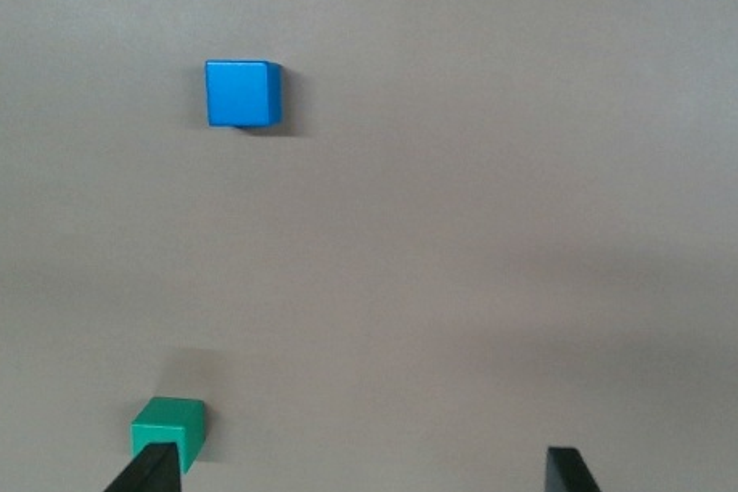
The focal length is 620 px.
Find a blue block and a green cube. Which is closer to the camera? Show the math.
Blue block: at (243, 89), depth: about 47.7 cm
Green cube: at (169, 418), depth: about 56.2 cm
Compare the depths: 47.7 < 56.2
Answer: blue block
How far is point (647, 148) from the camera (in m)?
0.538
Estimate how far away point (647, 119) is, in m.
0.532
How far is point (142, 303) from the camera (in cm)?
57.0
